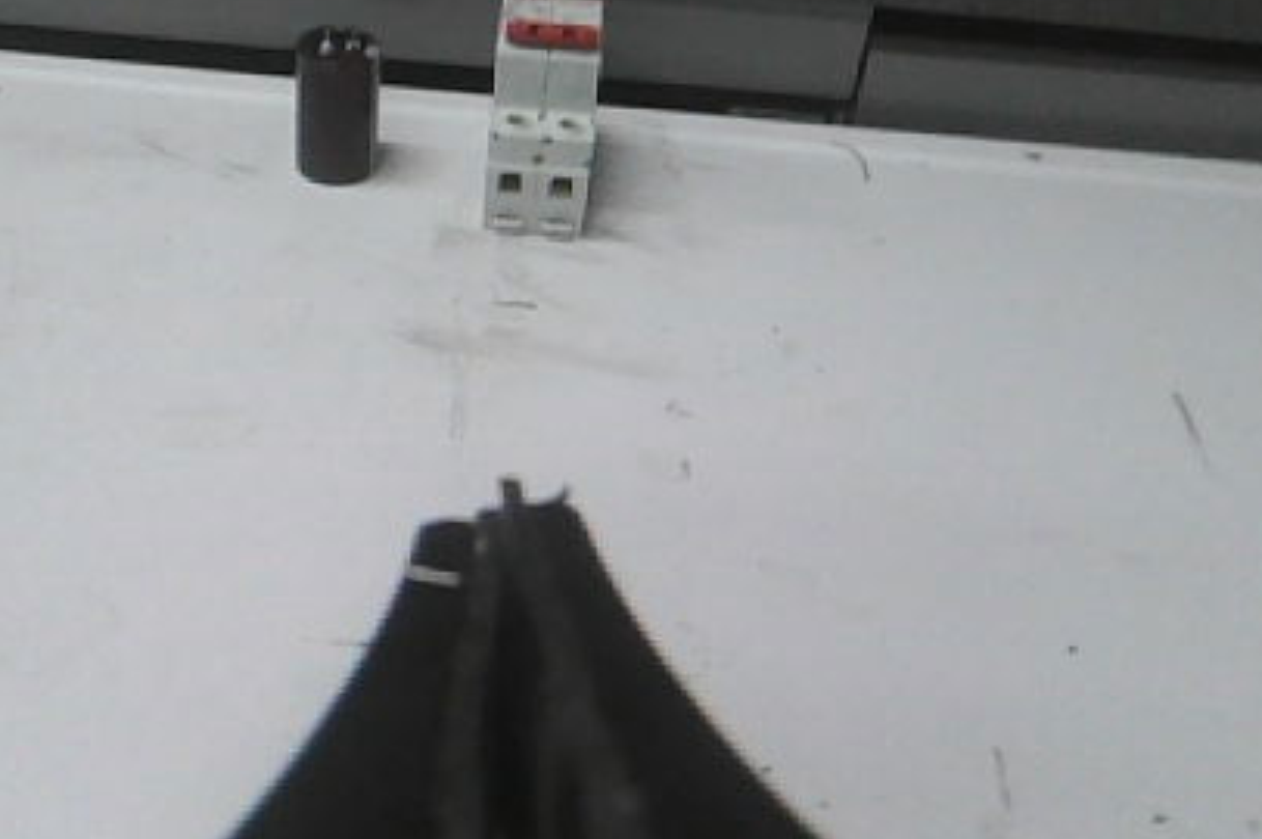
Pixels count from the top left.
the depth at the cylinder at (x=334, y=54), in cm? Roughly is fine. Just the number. 52
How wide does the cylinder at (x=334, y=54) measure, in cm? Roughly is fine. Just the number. 3
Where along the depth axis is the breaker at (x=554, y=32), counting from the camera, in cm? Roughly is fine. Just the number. 50
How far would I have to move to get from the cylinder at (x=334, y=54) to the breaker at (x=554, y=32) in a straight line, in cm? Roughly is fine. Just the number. 8
